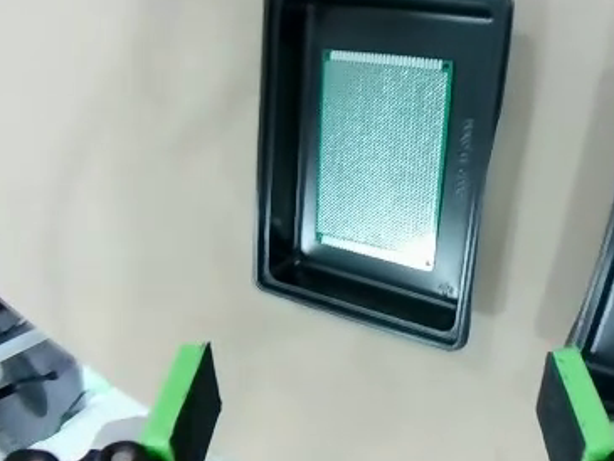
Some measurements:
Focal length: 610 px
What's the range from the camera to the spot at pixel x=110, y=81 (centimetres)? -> 45.0 centimetres
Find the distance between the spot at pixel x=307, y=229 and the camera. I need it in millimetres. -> 382 millimetres
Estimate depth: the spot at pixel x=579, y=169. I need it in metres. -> 0.282 metres
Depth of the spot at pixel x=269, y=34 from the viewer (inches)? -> 12.8 inches
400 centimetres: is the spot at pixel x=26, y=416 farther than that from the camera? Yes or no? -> no
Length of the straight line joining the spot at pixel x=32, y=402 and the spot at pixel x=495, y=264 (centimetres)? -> 281.1 centimetres
